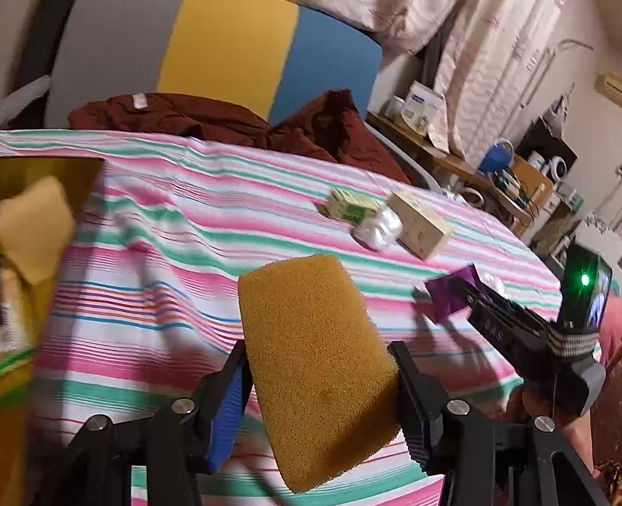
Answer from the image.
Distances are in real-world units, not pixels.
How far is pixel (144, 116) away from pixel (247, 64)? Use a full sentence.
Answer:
The direct distance between pixel (144, 116) and pixel (247, 64) works out to 35.6 centimeters.
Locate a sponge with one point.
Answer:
(316, 376)
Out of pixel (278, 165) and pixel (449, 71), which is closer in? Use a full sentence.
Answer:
Of pixel (449, 71) and pixel (278, 165), the one nearer the lens is pixel (278, 165).
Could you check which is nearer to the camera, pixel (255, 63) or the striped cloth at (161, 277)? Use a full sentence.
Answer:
Pixel (255, 63) and the striped cloth at (161, 277) differ in depth, and the closer of them is the striped cloth at (161, 277).
